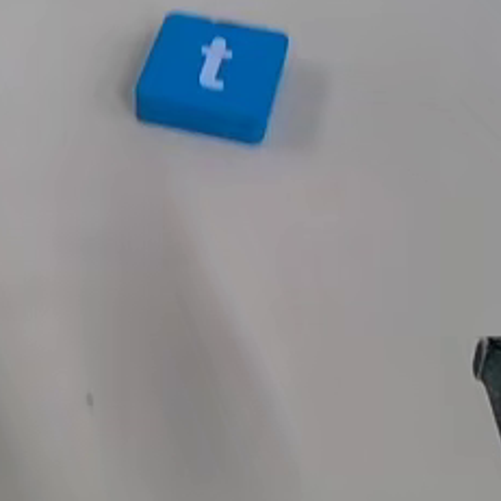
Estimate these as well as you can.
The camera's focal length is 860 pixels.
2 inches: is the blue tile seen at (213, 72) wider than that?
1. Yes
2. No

2.

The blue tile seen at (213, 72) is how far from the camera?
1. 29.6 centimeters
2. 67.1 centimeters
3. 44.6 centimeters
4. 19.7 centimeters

4.

